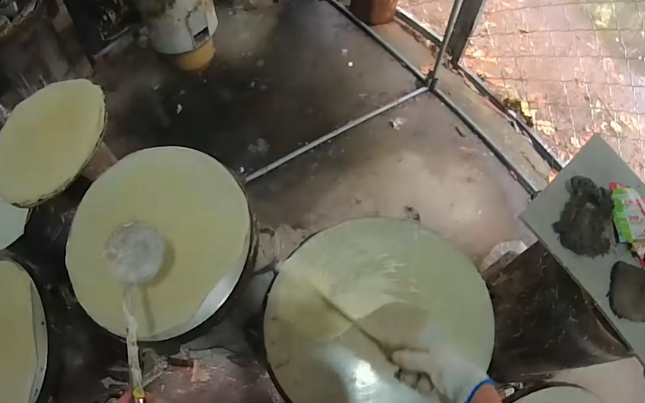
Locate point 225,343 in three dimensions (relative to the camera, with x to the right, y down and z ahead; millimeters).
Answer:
(-229, 335, 846)

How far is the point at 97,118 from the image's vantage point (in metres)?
0.763

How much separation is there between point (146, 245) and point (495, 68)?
2.321m

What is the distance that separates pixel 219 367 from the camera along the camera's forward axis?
1316 millimetres

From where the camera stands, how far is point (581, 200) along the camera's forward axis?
0.601 meters

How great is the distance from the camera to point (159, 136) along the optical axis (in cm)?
188.7

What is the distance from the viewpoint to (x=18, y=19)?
4.603 ft

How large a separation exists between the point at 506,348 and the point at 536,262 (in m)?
0.318

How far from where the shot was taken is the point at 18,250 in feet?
3.390

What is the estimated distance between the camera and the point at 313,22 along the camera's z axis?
2185 millimetres

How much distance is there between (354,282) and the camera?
0.640m

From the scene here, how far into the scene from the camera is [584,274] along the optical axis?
0.567 metres

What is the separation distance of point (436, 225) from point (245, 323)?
0.998 meters

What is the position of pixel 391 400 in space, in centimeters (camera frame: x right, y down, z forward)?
(10.9, 32.6, 56.2)

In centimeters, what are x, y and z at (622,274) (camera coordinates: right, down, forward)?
(54.9, 14.0, 54.2)
